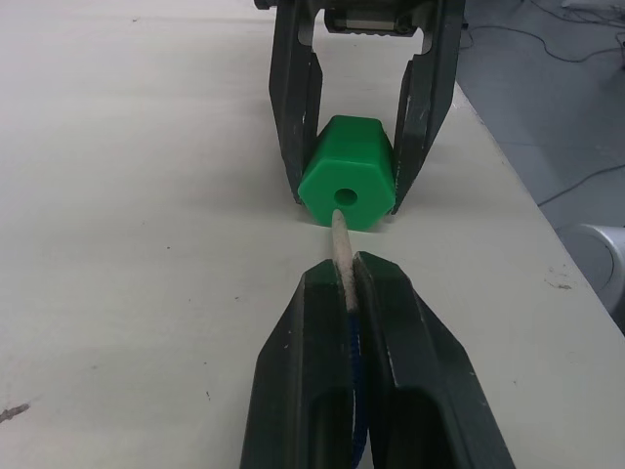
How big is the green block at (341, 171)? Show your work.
Real size: about 2.9 cm
Opposite edges: (306, 168), (395, 177)
Size in the image = sqrt((395 - 306)^2 + (177 - 168)^2) = 89 px
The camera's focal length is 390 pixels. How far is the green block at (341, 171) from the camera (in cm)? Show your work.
Depth = focal length * real size / size in the image = 390 * 2.9 / 89 = 12.7 cm
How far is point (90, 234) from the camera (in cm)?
12.6
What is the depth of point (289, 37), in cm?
12.7
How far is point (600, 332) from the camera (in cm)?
11.0
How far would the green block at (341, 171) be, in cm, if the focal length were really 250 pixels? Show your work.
Depth = focal length * real size / size in the image = 250 * 2.9 / 89 = 8.1 cm
